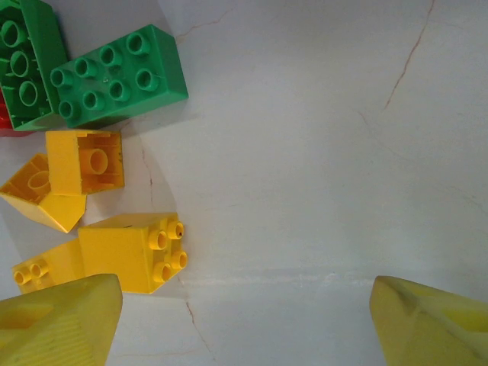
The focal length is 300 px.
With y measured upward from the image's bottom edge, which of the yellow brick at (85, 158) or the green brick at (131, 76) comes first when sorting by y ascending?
the yellow brick
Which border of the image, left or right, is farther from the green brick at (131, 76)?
right
